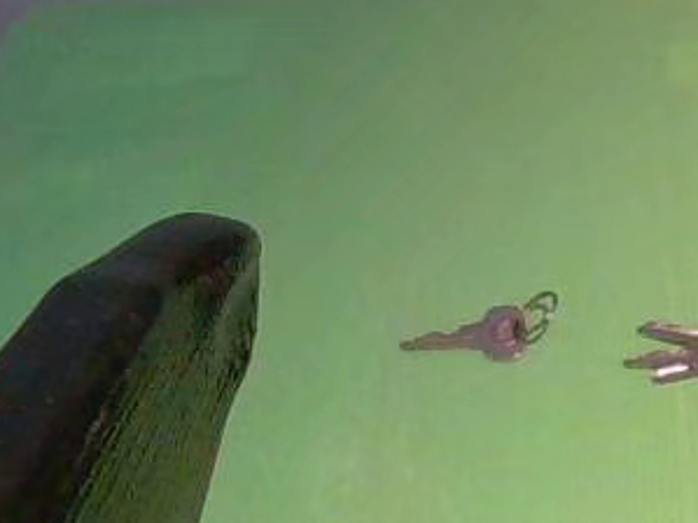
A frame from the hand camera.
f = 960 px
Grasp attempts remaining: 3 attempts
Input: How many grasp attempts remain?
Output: There are 3 grasp attempts remaining.
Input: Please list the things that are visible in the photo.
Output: A key with a ring attached, some pointed metallic pieces at the right edge, a dark gripper finger at the lower left and a green surface are visible.
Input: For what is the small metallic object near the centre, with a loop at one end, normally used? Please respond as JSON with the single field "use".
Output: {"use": "opening and closing a lock"}
Input: Estimate, in the real 3D scene, the distance from the keys at (498, 325) to the spot at pixel (451, 290). (in millimetres) Return JSON.
Output: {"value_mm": 29}
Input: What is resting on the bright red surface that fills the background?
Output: The surface is green rather than red, and small metallic items are resting on it.
